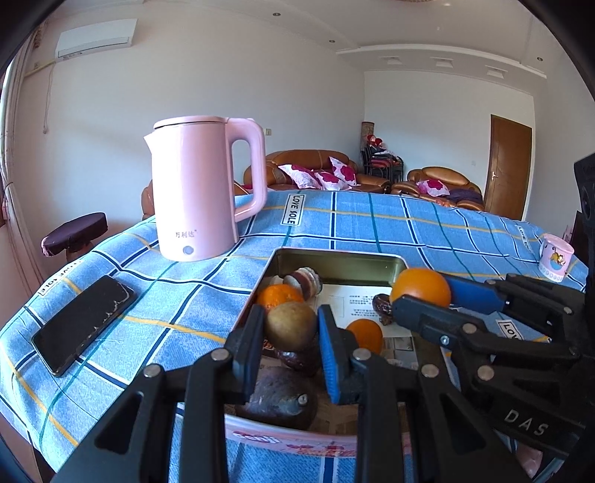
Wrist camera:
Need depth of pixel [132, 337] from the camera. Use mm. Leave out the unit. 175
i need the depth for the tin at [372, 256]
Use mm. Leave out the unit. 246
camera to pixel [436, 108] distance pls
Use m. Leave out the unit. 2.842
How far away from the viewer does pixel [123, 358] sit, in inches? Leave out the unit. 5.9
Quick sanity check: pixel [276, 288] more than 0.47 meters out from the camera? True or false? False
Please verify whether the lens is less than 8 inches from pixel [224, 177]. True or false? False
